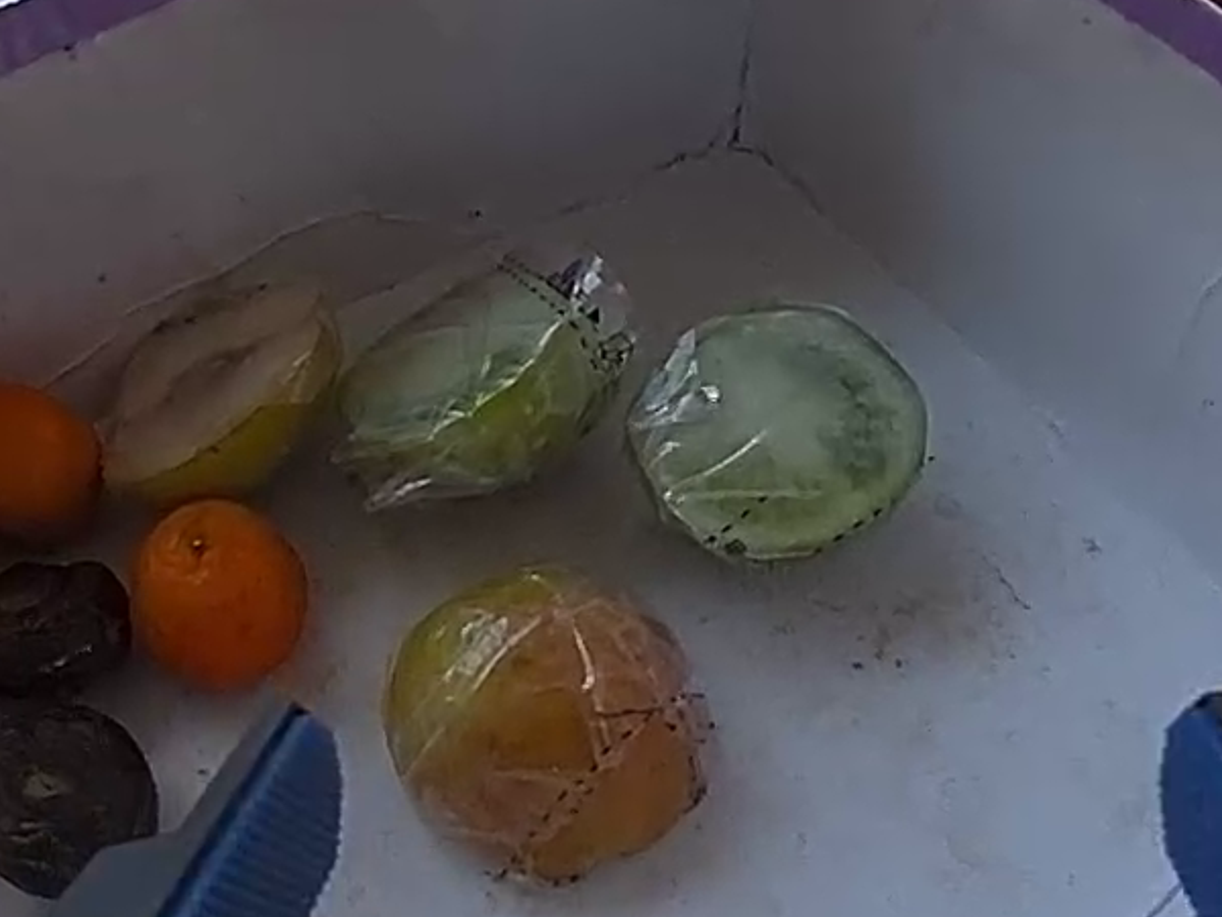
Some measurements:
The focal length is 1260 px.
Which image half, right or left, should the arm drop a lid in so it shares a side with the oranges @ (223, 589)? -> left
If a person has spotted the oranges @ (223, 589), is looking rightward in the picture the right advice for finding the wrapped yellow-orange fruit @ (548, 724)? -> yes
